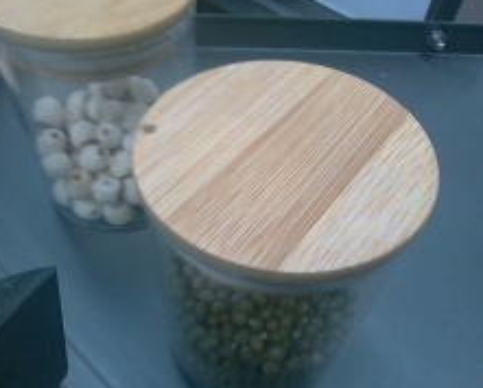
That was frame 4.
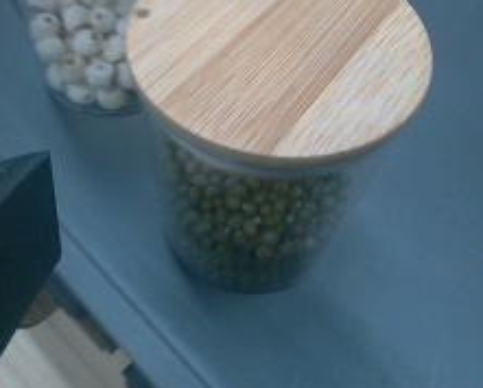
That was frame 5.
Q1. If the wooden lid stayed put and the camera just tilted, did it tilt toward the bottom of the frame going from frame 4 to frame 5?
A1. yes

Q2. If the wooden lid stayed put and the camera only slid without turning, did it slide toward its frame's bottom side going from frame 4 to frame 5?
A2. yes

